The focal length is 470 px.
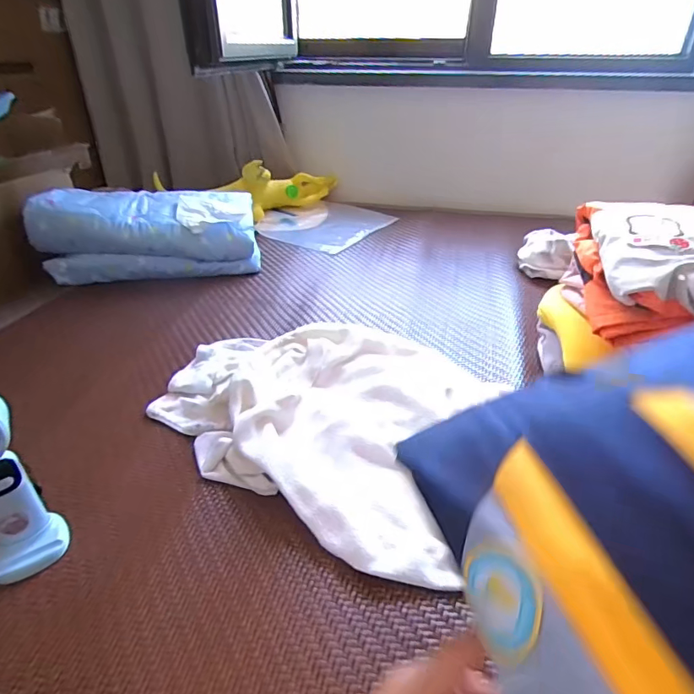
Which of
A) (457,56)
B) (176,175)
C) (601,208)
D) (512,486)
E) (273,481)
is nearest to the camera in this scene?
(512,486)

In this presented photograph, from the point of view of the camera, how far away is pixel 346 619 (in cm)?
40.4

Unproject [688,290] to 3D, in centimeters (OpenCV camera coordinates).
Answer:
(32.0, -5.3, 44.0)

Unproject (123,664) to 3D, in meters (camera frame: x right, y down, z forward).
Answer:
(-0.177, 0.252, 0.373)

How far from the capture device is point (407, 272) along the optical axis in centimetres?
100.4

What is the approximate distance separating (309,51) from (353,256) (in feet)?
2.133

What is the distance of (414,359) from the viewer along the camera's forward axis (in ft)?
2.109

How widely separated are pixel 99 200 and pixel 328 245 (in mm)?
487

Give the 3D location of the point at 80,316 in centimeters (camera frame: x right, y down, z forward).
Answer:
(-46.8, -5.4, 82.6)

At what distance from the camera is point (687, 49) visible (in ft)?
3.816

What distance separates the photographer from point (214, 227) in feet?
3.025

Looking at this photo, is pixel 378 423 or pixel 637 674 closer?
pixel 637 674

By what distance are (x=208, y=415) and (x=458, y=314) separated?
0.483 meters

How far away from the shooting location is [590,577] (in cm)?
19.8

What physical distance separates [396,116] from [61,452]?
3.960 feet

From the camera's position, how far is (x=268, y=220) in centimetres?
122.1

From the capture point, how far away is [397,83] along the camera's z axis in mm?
1316

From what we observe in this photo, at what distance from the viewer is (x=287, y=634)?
1.285 feet

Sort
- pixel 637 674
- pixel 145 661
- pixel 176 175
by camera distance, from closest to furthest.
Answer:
1. pixel 637 674
2. pixel 145 661
3. pixel 176 175

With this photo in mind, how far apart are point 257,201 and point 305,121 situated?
11.43 inches

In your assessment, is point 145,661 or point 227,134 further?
point 227,134

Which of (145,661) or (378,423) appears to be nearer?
(145,661)

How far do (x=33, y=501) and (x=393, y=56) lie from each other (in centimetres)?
135.7
